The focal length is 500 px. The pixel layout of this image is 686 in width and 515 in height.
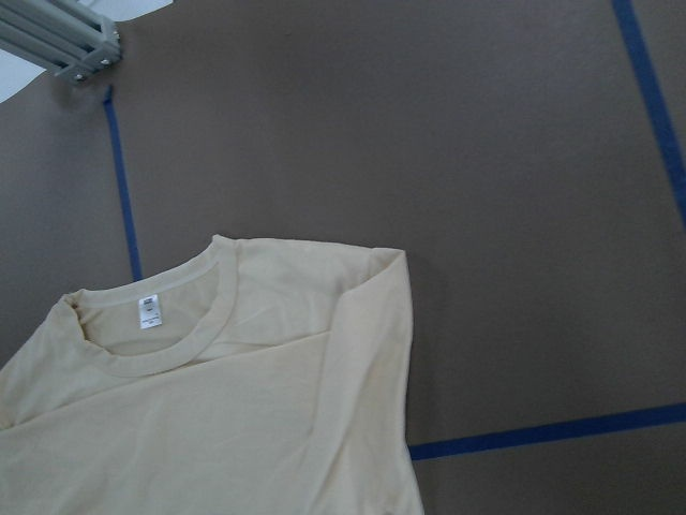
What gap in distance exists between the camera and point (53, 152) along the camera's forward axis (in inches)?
18.90

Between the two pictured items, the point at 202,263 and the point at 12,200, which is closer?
the point at 202,263

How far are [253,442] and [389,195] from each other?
20.8 cm

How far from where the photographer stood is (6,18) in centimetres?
37.5

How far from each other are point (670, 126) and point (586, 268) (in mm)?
95

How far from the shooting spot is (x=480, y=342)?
31.9cm

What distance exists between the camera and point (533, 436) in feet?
0.99

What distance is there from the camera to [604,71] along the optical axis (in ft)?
0.99

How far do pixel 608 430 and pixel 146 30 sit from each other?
0.48m

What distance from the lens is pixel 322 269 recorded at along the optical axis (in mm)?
363

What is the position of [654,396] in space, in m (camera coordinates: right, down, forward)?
(0.176, 0.080, 0.280)

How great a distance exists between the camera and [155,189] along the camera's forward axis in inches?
16.87

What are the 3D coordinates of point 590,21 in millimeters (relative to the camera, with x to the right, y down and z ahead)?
(153, -145, 307)

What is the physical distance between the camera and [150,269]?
1.394 feet

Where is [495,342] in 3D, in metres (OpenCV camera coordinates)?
(0.096, 0.055, 0.315)

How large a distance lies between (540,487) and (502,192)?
18.3 cm

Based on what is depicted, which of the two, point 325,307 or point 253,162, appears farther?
point 253,162

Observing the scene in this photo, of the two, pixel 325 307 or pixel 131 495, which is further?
pixel 131 495

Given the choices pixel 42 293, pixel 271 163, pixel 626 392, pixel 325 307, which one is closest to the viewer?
pixel 626 392

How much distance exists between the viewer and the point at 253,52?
1.315 ft

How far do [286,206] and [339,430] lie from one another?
0.17 meters

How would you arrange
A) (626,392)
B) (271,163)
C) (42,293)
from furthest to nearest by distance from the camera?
(42,293)
(271,163)
(626,392)

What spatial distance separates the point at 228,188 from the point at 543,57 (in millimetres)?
247
